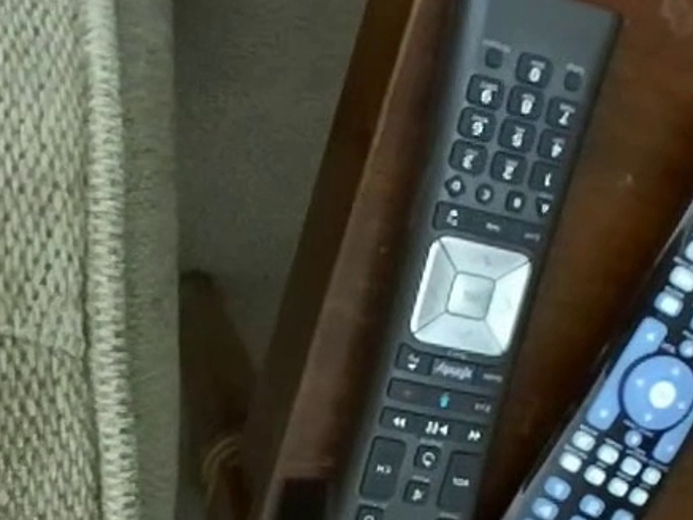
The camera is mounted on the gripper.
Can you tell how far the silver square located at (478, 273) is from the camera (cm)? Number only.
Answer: 35.8
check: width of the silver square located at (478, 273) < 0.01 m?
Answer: No.
